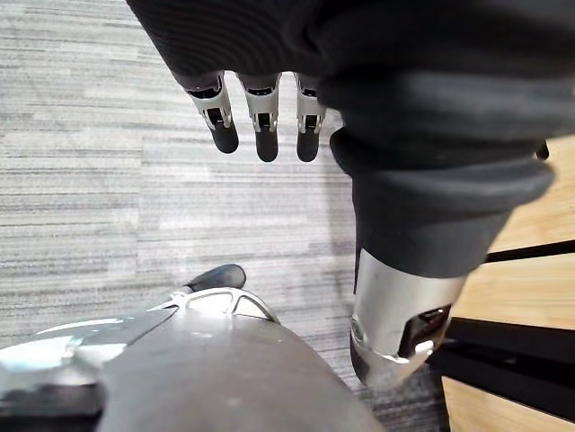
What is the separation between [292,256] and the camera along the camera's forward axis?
24.52 inches

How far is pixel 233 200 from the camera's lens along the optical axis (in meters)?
0.64

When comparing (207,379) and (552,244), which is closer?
(207,379)

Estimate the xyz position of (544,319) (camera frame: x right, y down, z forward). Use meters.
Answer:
(0.357, 0.136, 0.386)

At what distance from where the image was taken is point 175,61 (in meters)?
0.09

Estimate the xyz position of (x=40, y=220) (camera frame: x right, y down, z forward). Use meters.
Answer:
(-0.535, -0.008, 0.571)

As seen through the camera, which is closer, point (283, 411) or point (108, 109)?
point (283, 411)

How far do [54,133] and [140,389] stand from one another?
0.76m

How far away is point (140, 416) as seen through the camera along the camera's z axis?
0.09m

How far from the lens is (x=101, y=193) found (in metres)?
0.60

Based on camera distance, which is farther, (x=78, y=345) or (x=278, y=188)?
(x=278, y=188)

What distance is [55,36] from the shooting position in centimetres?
68.7

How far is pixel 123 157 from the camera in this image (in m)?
0.63

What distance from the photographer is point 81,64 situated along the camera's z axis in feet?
2.22

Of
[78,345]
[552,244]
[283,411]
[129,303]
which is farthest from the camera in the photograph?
[129,303]

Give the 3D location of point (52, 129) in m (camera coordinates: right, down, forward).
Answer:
(-0.558, -0.218, 0.624)

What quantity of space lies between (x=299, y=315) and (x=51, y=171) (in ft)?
2.08

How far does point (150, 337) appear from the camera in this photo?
190 millimetres

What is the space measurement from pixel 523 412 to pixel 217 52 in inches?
23.49

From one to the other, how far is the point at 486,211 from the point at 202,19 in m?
0.08

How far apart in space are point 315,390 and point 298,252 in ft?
1.70

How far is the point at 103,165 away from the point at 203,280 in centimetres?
35.6

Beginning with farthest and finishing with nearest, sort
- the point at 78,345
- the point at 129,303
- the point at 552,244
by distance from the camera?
the point at 129,303 → the point at 552,244 → the point at 78,345
